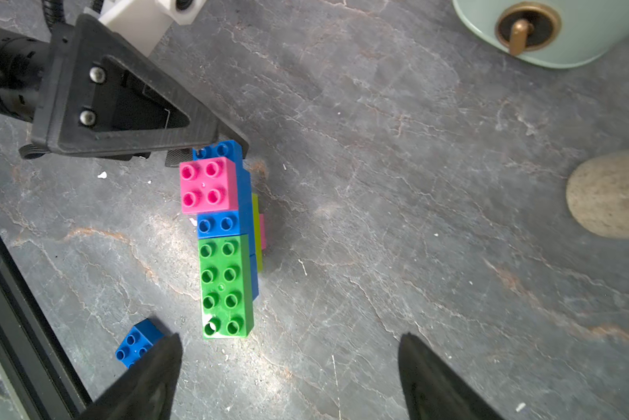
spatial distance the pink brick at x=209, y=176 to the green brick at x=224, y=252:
5.0 centimetres
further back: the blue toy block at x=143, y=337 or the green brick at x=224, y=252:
the blue toy block
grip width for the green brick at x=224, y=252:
3.4 centimetres
